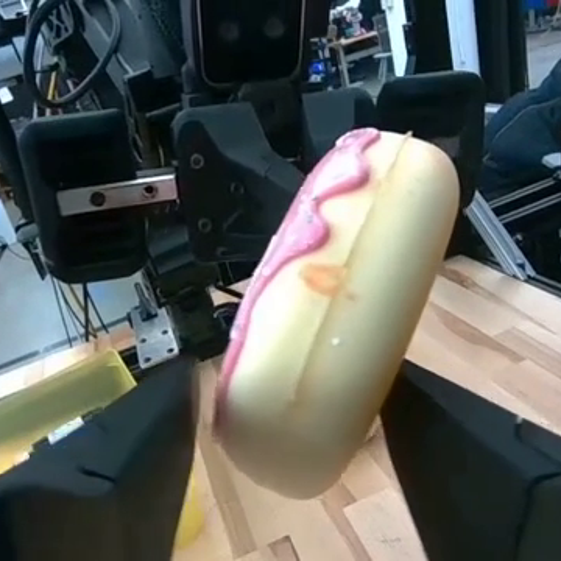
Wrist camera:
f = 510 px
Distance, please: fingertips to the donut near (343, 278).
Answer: 3.6 cm.
